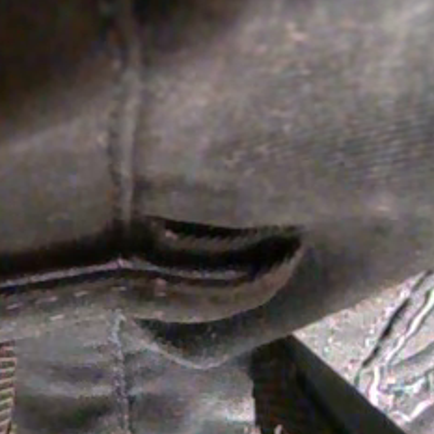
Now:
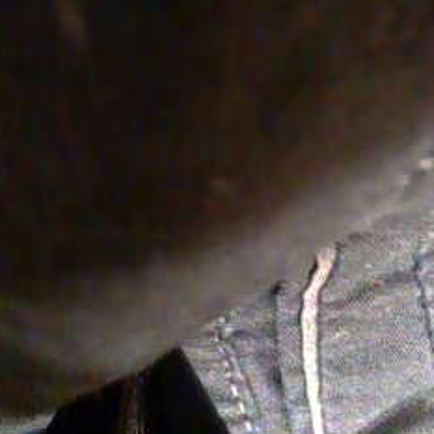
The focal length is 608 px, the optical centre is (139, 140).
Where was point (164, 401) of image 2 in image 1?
on the gripper
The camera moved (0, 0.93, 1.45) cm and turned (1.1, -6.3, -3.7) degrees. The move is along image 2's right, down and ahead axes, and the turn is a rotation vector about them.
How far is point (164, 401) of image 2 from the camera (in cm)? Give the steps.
Match in image 1: it moves with the camera, so can't triangulate
Estimated depth ≈ 6.7 cm
